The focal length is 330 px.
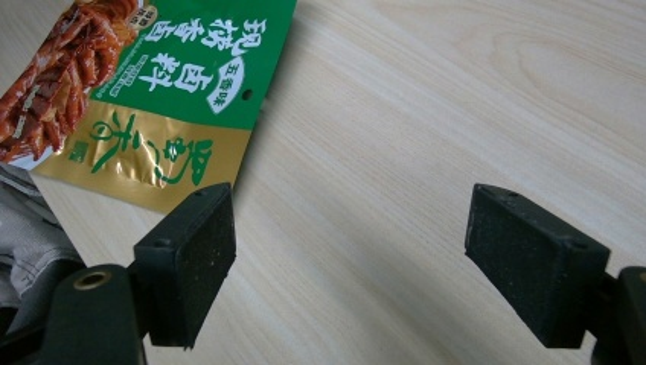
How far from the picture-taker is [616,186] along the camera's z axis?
14.6 centimetres

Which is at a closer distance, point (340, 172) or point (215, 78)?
point (340, 172)

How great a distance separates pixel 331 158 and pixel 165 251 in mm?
126

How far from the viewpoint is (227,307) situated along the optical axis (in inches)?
6.59

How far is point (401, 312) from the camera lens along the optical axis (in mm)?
149

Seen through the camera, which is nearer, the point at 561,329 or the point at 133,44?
the point at 561,329

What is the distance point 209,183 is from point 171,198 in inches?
1.08

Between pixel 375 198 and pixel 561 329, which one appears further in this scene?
pixel 375 198

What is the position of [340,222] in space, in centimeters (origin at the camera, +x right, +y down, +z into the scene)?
(1.0, 2.0, 16.9)

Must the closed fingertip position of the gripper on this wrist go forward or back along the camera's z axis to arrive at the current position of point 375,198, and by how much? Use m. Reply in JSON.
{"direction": "forward", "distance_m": 0.057}

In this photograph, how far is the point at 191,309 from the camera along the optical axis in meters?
0.071

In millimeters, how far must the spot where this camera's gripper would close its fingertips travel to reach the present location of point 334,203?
61

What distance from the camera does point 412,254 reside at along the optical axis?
0.512 ft

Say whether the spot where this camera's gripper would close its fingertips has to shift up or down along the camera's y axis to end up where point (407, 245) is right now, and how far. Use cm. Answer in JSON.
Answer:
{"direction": "down", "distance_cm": 2.2}

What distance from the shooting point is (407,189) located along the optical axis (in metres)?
0.167

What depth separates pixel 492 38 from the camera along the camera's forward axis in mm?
185

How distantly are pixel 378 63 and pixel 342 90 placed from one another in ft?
0.090

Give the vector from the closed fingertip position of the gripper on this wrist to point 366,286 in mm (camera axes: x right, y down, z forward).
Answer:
(12, 41, 44)

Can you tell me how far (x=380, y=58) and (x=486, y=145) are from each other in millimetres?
80

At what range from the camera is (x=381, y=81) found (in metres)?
0.192

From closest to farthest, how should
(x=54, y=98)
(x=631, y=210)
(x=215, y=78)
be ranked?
(x=631, y=210)
(x=215, y=78)
(x=54, y=98)

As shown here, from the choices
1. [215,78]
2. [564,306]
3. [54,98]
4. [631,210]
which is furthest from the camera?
[54,98]

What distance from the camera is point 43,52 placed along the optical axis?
0.267m

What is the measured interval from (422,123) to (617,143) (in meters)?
0.088

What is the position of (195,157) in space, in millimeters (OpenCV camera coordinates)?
(-75, -15, 197)

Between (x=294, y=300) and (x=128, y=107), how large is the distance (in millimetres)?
167

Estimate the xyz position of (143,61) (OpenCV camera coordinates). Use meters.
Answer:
(-0.124, -0.085, 0.229)
